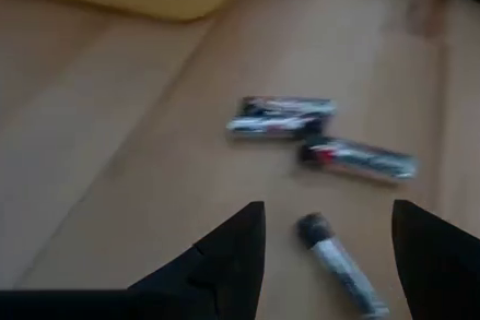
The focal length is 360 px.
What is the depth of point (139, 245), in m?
0.128
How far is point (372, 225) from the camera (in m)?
0.149
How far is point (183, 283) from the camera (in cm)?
6.1
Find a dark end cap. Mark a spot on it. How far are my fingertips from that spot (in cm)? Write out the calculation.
Where the fingertips would meet: pixel (321, 215), depth ≈ 10.9 cm
Dark end cap: pixel (314, 228), depth ≈ 13.9 cm
Ahead = object depth − fingertip depth = 13.9 − 10.9 = 3.0 cm
Right of the fingertips ≈ 0.0 cm
Down from the fingertips ≈ 1.0 cm
Distance = √(ahead² + right² + down²) = √(3.0² + 0.0² + 1.0²) = 3.2 cm
